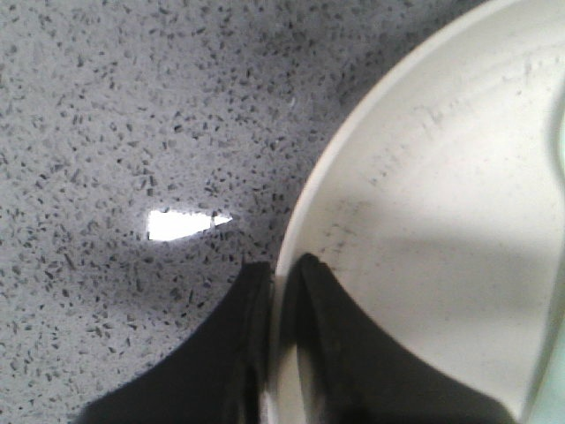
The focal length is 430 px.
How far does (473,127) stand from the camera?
128mm

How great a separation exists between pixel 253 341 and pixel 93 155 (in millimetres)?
83

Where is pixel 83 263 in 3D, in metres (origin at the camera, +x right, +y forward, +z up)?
(-0.064, 0.140, -0.023)

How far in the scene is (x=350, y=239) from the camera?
13.3 centimetres

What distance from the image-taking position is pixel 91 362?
0.469 ft

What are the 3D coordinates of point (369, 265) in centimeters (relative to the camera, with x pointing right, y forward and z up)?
(2.7, 13.5, -2.3)

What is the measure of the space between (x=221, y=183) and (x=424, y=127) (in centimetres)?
6.3

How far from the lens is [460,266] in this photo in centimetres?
13.4

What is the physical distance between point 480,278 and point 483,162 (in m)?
0.036

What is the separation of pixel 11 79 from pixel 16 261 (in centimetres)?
5.7

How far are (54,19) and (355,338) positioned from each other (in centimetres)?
12.6

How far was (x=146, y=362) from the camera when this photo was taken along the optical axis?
14.2cm

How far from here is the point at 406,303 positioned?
0.447ft

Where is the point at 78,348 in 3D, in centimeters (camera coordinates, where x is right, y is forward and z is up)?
(-6.7, 14.3, -5.1)

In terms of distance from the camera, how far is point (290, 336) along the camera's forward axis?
12.1 centimetres

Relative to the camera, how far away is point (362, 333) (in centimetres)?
8.1

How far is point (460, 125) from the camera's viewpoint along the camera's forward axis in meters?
0.127

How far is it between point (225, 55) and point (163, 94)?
22mm
